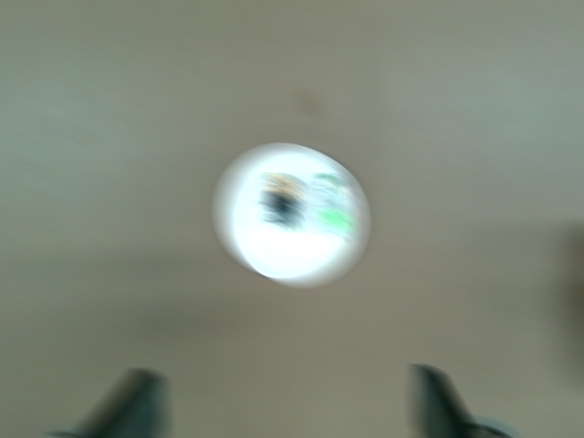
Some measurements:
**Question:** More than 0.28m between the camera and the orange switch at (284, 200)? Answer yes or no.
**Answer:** Yes.

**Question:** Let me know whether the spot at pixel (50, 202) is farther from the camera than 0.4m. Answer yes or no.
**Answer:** Yes.

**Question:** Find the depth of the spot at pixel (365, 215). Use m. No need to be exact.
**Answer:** 0.60m.

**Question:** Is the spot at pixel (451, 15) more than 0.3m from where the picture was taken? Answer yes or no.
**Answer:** Yes.

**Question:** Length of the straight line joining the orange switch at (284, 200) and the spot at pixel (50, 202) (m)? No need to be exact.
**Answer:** 0.33m.

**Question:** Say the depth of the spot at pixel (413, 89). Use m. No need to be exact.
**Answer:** 0.58m.

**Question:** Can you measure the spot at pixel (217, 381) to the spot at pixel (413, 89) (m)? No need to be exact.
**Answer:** 0.50m.

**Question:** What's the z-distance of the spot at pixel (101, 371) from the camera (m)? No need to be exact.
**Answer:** 0.65m.

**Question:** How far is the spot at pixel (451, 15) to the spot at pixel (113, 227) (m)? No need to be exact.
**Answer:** 0.55m.

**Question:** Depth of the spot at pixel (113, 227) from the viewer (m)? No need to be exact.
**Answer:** 0.62m.

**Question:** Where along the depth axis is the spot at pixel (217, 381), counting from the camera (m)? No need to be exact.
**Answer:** 0.64m.

